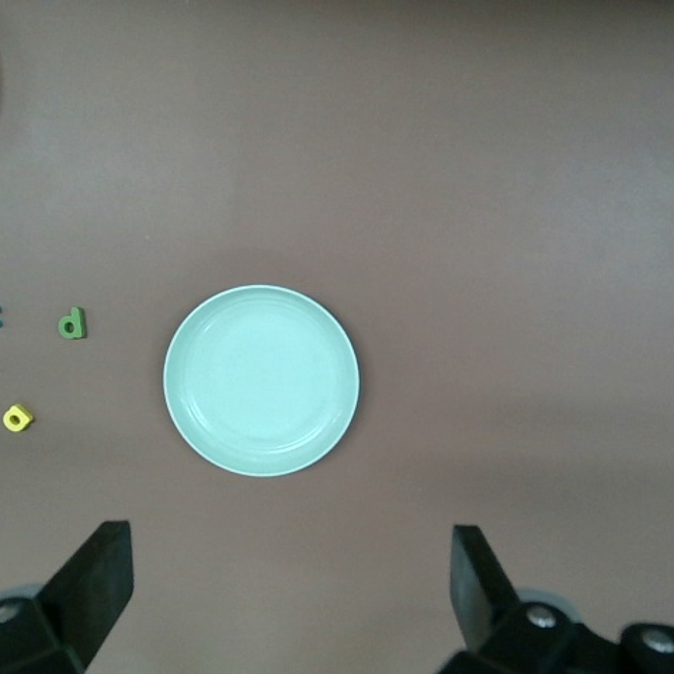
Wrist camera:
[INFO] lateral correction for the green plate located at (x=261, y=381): Left
